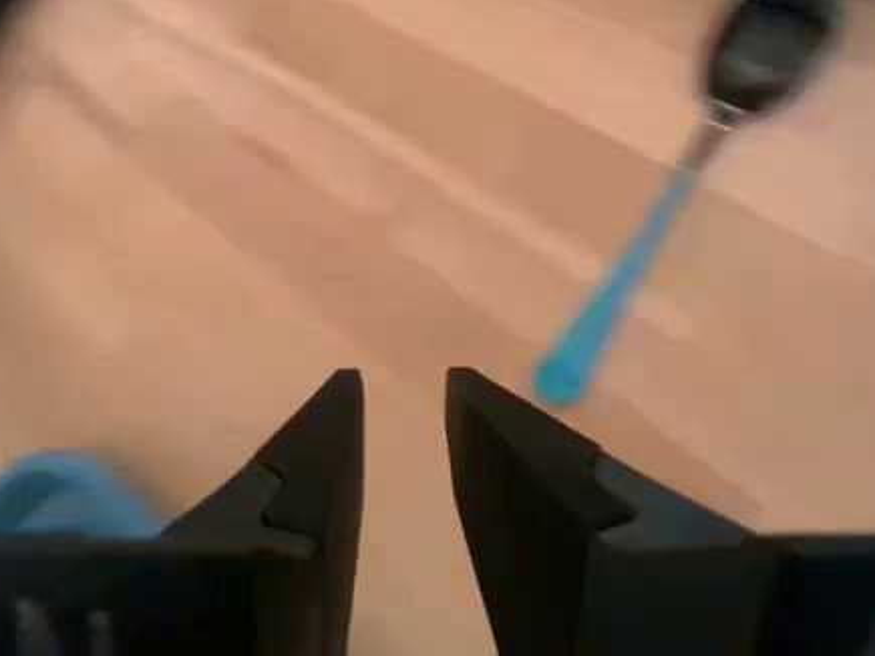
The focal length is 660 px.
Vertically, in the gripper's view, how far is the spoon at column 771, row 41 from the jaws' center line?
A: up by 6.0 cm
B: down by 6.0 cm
A

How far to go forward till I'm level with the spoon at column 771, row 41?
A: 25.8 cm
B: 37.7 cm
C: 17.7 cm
C

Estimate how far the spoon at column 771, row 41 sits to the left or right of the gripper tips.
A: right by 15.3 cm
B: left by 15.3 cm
A

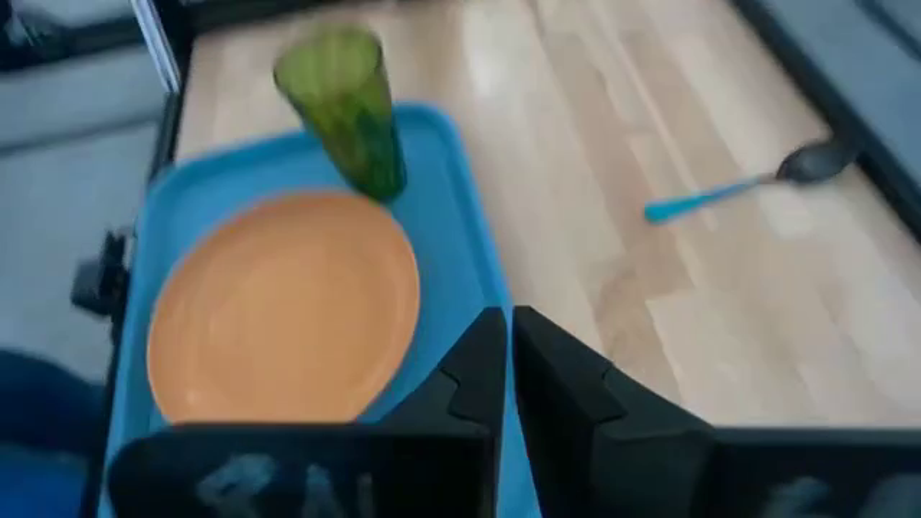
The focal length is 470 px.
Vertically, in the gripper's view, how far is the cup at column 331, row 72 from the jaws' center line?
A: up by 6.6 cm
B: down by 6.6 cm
A

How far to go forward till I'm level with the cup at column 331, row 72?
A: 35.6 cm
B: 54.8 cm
A

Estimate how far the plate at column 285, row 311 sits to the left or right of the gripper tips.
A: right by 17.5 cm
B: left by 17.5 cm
B

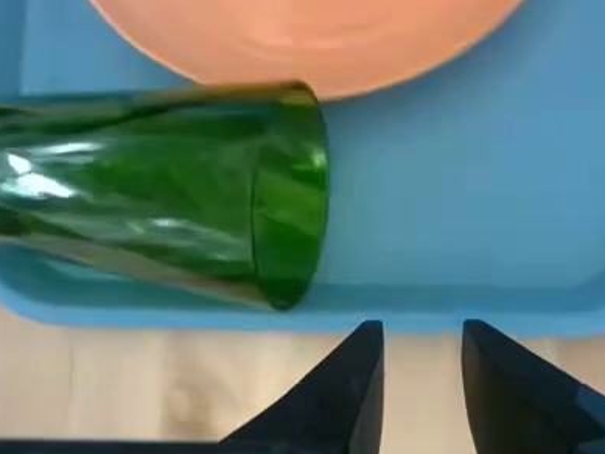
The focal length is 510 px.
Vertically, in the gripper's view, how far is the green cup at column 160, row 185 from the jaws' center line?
up by 1.7 cm

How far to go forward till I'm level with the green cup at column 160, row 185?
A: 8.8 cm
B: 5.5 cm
A

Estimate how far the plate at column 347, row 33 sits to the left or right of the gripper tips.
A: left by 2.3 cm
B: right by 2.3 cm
A

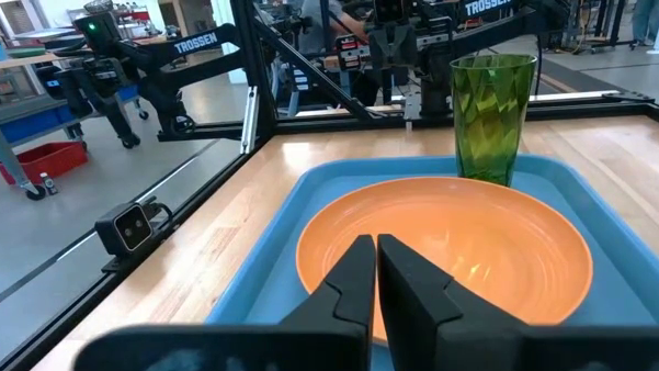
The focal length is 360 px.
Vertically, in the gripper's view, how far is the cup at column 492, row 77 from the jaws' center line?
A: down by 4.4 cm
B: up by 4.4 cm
B

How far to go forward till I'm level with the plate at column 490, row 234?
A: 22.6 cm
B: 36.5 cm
A

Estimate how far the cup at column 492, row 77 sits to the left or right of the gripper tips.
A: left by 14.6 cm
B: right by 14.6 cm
B

